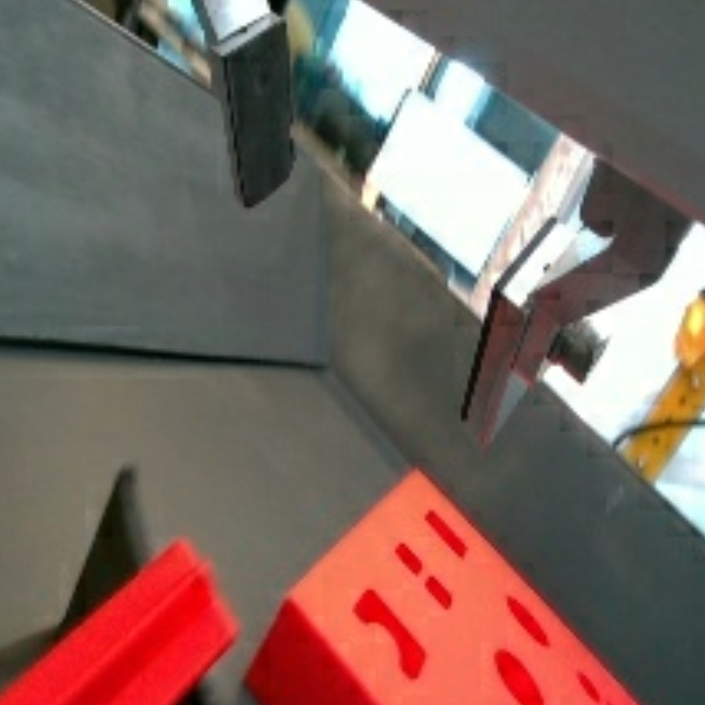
Determine the distance from the board at (472, 634) to the spot at (466, 469).
about 251 millimeters
Between the board at (472, 634) and the spot at (466, 469), what's closest to the camera?
the board at (472, 634)
Work out how far the spot at (578, 700) is from the camera's viewpoint.
about 344 millimeters
From where the camera sits, does the spot at (439, 146) lie nearer than the spot at (443, 390)?
no
What distance is the spot at (225, 472) from the camera at?
about 375 millimeters
Straight-line distance, the spot at (314, 373) to the spot at (443, 390)?
about 150 millimeters
